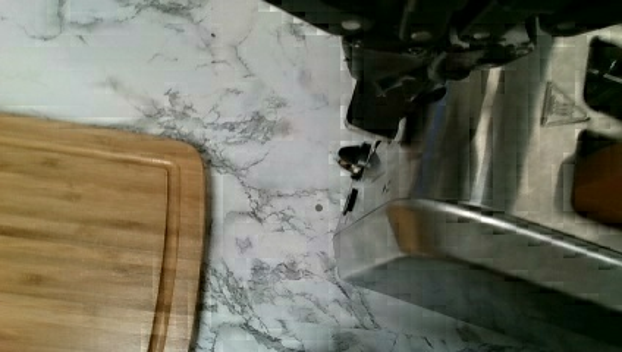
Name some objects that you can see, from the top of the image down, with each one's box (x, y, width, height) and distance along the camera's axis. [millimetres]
- wooden cutting board: [0, 114, 207, 238]; 313 mm
- brown object: [572, 144, 50, 82]; 171 mm

